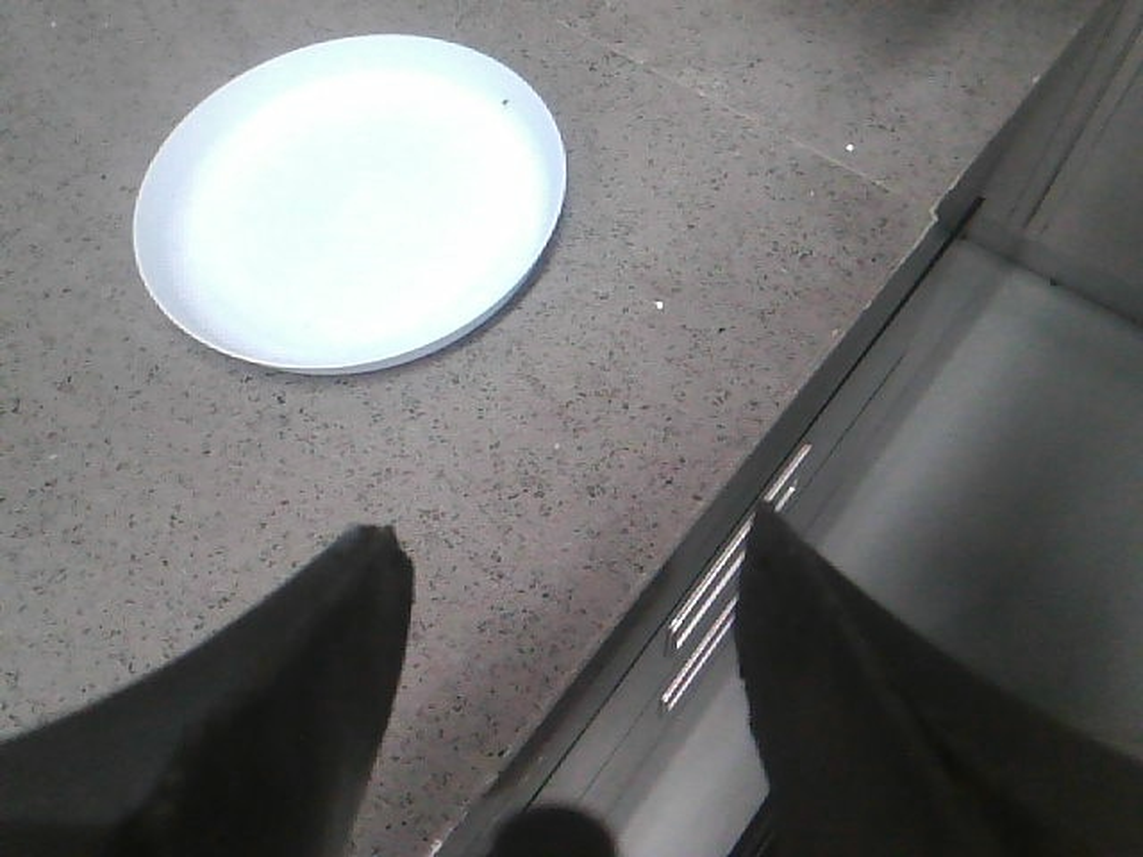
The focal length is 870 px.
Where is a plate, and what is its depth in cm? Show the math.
Location: (343, 213)
Opposite edges: (136, 204), (561, 204)
Size in pixels = 561 - 136 = 425 px
Actual size ≈ 18.2 cm
Distance = focal length * actual size / size in pixels = 870 * 18.2 / 425 = 37.3 cm
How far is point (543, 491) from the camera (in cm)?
32.0
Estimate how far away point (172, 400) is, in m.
0.351
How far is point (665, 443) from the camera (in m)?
0.326
